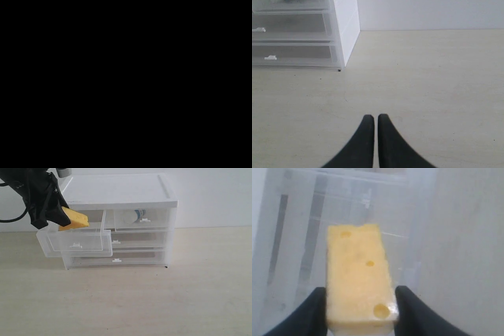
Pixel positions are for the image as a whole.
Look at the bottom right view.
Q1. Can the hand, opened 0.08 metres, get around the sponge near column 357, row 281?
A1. Yes

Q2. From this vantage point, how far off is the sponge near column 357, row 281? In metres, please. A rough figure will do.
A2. 0.12

